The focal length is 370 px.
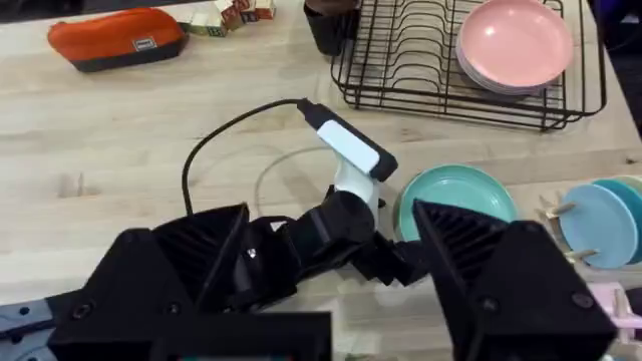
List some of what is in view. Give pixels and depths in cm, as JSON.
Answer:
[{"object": "rack", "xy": [421, 60], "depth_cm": 67.4}, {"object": "blue plate", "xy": [602, 221], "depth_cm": 48.2}]

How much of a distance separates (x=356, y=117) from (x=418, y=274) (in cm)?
30.3

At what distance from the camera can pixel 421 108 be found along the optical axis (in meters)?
0.64

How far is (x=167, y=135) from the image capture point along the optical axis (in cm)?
66.6

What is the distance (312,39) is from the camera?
0.71 meters

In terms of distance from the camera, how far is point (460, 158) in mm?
606

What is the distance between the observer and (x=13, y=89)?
2.404ft

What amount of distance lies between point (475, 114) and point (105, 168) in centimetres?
65.6

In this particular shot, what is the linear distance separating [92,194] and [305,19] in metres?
0.51

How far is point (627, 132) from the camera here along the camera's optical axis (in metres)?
0.60

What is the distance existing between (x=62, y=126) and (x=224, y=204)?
364 mm

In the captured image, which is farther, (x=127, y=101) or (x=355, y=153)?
(x=127, y=101)

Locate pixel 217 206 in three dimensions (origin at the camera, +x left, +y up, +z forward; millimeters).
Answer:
(181, -52, 613)

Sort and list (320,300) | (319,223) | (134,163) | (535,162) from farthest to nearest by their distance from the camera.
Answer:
(134,163) → (535,162) → (320,300) → (319,223)

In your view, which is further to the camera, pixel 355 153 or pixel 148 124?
pixel 148 124

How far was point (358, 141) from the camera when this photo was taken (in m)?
0.37

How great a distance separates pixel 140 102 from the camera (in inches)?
27.38

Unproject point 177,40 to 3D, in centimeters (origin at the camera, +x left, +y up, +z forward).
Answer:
(28.6, 26.0, 70.8)
